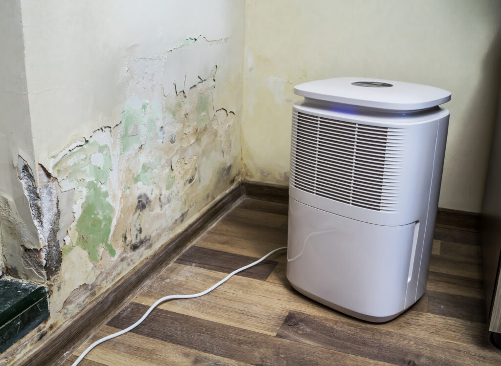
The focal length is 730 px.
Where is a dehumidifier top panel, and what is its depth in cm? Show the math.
Location: (374, 94)
Endpoints: (294, 87), (449, 98)
Apparent size = √((449 − 294)² + (98 − 87)²) = 155 px
True size ≈ 32.6 cm
Depth = focal length × true size / apparent size = 730 × 32.6 / 155 = 153.5 cm
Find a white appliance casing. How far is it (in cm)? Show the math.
Location: (367, 226)
Endpoints: (357, 317), (383, 80)
Apparent size = √((383 − 357)² + (317 − 80)²) = 238 px
True size ≈ 50.7 cm
Depth = focal length × true size / apparent size = 730 × 50.7 / 238 = 155.5 cm
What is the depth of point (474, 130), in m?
2.006
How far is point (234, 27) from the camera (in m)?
2.082
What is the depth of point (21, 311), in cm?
137.4
